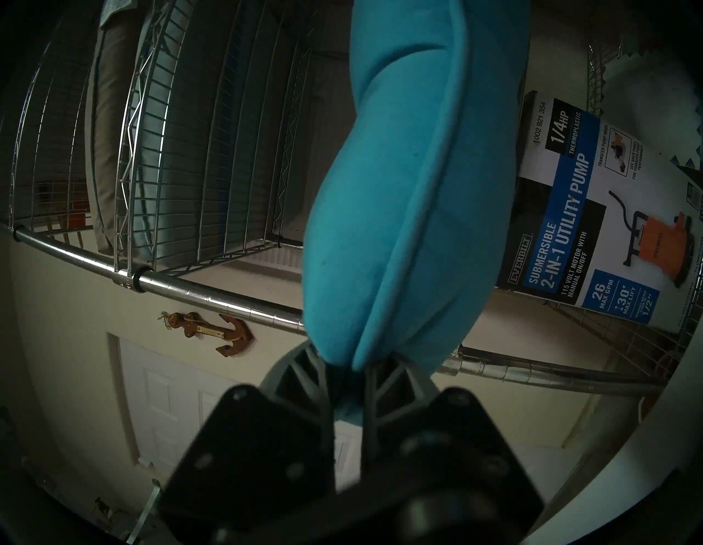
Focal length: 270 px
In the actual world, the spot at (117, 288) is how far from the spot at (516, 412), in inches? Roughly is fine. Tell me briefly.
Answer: Around 58 inches, point to point.
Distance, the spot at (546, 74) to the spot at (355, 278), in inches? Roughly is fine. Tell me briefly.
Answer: Roughly 36 inches in a straight line.
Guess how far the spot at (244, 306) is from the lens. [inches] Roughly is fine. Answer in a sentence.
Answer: The spot at (244, 306) sits about 11 inches away.
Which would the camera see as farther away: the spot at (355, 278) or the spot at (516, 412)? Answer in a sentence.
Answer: The spot at (516, 412) is the more distant one.
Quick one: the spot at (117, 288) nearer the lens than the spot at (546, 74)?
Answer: No
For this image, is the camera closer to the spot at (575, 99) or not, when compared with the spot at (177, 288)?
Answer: No
